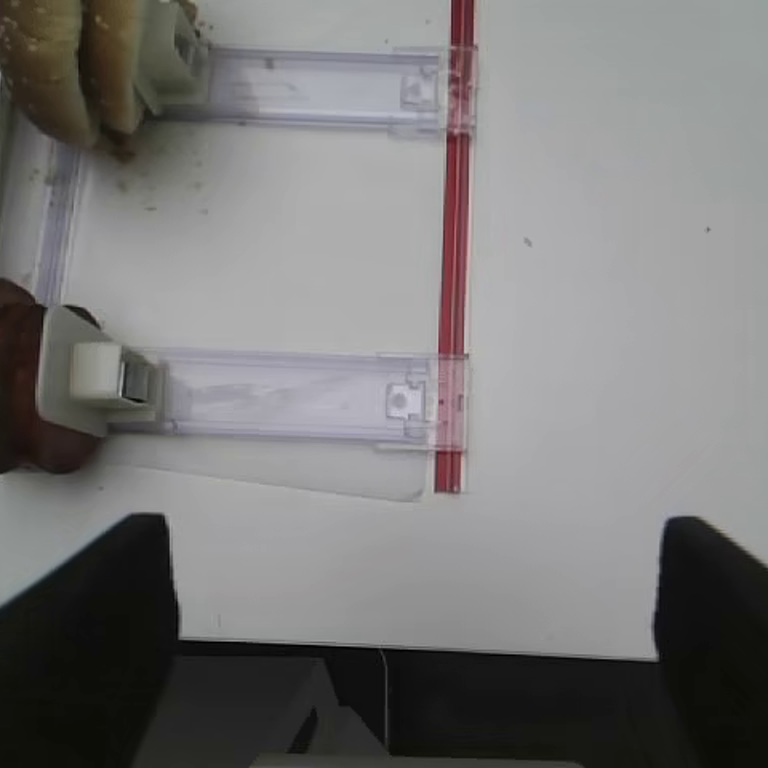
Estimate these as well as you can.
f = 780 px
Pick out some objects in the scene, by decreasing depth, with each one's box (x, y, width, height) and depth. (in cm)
- clear plastic rail: [158, 46, 319, 92]; 33.7 cm
- red strip: [435, 0, 40, 493]; 31.5 cm
- clear plastic rail: [112, 349, 354, 102]; 30.8 cm
- hamburger bun: [82, 0, 68, 134]; 25.6 cm

